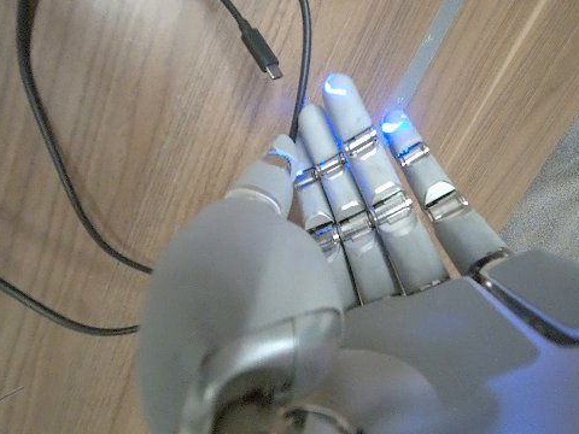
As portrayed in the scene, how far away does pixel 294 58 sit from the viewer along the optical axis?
0.203 m

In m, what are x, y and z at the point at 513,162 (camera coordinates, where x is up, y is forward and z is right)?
(0.065, 0.323, 0.291)

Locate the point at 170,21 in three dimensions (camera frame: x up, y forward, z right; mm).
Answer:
(108, 175, -70)

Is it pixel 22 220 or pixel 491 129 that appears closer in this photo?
pixel 22 220

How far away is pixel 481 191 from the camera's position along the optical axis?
0.321m

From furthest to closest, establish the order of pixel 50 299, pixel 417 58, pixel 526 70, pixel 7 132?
1. pixel 526 70
2. pixel 417 58
3. pixel 50 299
4. pixel 7 132

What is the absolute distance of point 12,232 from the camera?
18.6cm

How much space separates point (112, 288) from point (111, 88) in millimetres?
131

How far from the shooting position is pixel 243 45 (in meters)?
0.190

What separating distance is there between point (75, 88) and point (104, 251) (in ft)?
0.318

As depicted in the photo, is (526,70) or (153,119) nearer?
(153,119)

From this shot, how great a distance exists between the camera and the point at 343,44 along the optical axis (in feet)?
0.688

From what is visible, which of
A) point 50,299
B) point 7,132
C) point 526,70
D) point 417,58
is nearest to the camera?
point 7,132

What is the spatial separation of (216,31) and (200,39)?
11 millimetres

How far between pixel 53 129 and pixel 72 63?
0.122 feet

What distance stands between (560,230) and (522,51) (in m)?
0.228

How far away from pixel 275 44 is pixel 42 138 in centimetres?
15.4

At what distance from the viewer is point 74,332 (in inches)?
8.60

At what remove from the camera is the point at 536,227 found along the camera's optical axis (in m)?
0.356

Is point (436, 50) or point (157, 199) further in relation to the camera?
point (436, 50)

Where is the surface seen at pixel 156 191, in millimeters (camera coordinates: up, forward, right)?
(16, 203, -94)

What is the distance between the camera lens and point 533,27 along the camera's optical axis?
26.3cm

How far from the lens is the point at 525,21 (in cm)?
25.7
